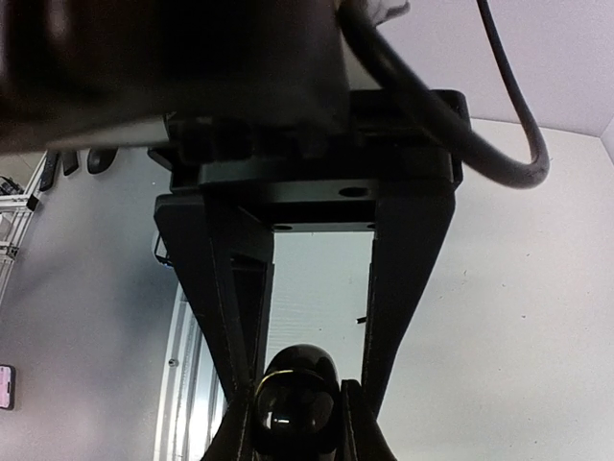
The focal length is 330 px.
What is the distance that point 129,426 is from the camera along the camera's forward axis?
34.9cm

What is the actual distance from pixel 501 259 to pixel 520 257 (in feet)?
0.12

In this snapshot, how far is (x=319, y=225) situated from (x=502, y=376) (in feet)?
1.24

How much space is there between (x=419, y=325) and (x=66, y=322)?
0.54m

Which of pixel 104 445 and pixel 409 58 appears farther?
pixel 409 58

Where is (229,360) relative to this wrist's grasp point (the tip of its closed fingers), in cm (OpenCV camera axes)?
(-2.2, -1.1, 0.4)

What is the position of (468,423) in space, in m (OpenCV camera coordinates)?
(0.205, 0.233, 0.319)

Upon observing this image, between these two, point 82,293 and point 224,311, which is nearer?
point 224,311

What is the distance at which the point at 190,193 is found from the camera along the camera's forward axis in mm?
93

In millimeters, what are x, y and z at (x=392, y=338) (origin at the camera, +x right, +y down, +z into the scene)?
(25, 29, 85)

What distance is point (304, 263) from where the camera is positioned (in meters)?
0.45

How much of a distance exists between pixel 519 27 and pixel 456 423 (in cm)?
58.5

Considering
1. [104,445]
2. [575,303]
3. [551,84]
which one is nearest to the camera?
[104,445]

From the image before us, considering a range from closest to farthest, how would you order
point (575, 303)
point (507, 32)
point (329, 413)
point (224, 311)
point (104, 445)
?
point (329, 413) < point (224, 311) < point (104, 445) < point (575, 303) < point (507, 32)

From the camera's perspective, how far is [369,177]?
7.9cm

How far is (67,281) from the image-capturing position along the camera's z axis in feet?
1.53

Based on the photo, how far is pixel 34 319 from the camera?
437mm

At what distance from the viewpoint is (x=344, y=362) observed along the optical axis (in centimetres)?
37.8

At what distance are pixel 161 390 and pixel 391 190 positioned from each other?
1.369ft

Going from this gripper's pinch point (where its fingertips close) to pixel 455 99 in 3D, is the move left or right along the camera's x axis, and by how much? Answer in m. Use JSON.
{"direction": "right", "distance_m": 0.044}

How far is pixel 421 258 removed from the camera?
7.9 centimetres

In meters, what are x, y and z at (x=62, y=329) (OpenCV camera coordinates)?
(-0.386, 0.160, 0.425)

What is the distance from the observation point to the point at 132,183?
55.2 centimetres

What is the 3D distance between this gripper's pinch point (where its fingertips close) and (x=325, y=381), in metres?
0.02

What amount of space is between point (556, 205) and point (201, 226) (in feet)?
1.95

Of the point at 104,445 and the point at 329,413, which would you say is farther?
the point at 104,445

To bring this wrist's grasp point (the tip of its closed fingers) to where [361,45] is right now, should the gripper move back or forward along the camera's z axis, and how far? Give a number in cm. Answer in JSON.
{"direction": "back", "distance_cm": 5.4}
